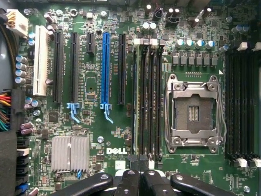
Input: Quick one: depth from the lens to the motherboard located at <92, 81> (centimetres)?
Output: Around 21.2 cm.
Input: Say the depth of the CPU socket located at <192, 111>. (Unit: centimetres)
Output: Around 21.3 cm.
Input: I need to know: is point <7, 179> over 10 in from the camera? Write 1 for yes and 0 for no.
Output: 0
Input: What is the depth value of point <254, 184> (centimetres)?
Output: Around 21.6 cm.
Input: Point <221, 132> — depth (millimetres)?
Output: Around 212 mm.
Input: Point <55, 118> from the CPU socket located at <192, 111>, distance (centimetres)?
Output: Around 18.0 cm.
